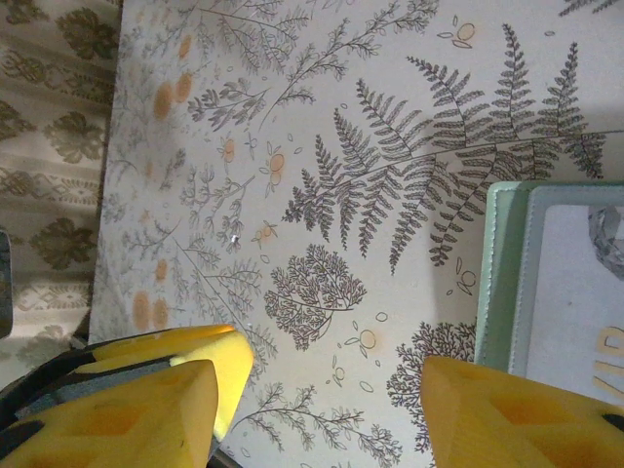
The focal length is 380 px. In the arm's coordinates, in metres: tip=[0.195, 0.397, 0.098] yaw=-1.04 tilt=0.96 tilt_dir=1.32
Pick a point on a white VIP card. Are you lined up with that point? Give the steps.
White VIP card: pixel (577, 327)
Spot straight below the gripper: (467, 346)
Gap right in the picture ≈ 0.040 m
Gap up in the picture ≈ 0.009 m
Picture right, in the arm's axes = (cos(yaw), sin(yaw)) = (cos(-1.04), sin(-1.04)) = (0.506, -0.862)
Picture up, in the arm's axes = (-sin(yaw), cos(yaw)) = (0.862, 0.506)
Move = gap right × picture right + gap up × picture up = 0.040 × (0.506, -0.862) + 0.009 × (0.862, 0.506) = (0.028, -0.030) m
New position = tip + move = (0.195, 0.397) + (0.028, -0.030) = (0.223, 0.367) m
Distance to move = √(0.028² + (-0.030)²) = 0.041 m
Lined up (within 0.02 m)? 0.041 ≥ 0.02, so no
